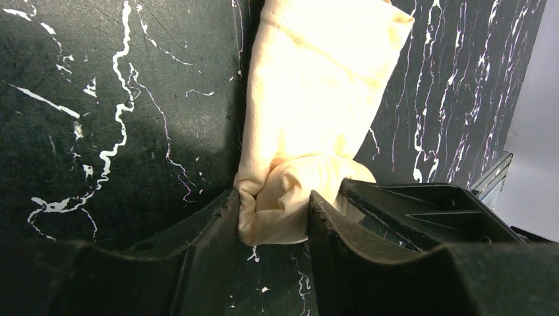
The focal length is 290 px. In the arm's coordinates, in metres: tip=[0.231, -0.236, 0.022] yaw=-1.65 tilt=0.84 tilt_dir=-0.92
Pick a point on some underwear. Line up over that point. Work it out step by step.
Underwear: pixel (317, 99)
Spot straight below the gripper: (269, 194)
Offset right in the picture ≈ 0.034 m
Offset up in the picture ≈ 0.047 m
Picture right, in the arm's axes = (cos(yaw), sin(yaw)) = (cos(-1.65), sin(-1.65)) = (-0.079, -0.997)
Picture up, in the arm's axes = (-sin(yaw), cos(yaw)) = (0.997, -0.079)
Move = offset right * picture right + offset up * picture up = 0.034 * (-0.079, -0.997) + 0.047 * (0.997, -0.079) = (0.044, -0.038) m
Goal = tip + move = (0.231, -0.236) + (0.044, -0.038) = (0.275, -0.274) m
Distance to move = sqrt(0.044^2 + (-0.038)^2) = 0.058 m
Already lined up (within 0.02 m)? 0.058 >= 0.02, so no
